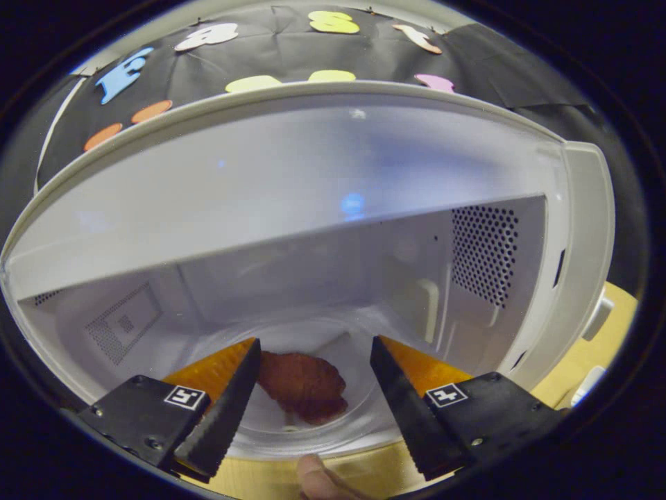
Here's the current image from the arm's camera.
Query: what depth is pixel [218, 369] at
Report lengths in mm. Spell it out.
Result: eighty-seven millimetres
Query: the depth at pixel [195, 381], in mm? Spell it out.
Result: sixty-nine millimetres
Query: What's the range from the camera to pixel [223, 380], in mm? Spell it out.
Result: seventy-six millimetres
Query: What's the camera depth reading for pixel [166, 389], in mm? Spell it out.
Result: forty-nine millimetres
Query: depth from camera for pixel [172, 342]
Report lengths in mm. Spell it out.
Result: two hundred seven millimetres
Query: Which of the two, pixel [409, 386] or pixel [158, 388], is further from the camera?
Result: pixel [409, 386]
